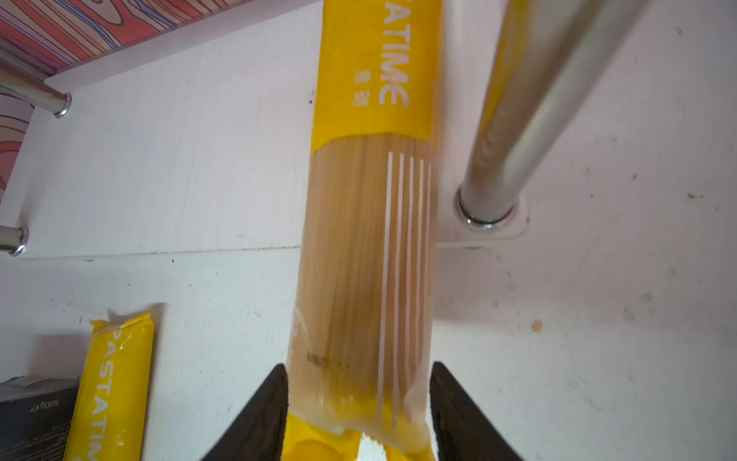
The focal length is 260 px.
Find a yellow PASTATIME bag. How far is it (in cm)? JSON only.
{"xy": [106, 433], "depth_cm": 23.5}
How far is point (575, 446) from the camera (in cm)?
15.5
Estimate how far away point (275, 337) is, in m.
0.231
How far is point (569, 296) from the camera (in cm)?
17.2
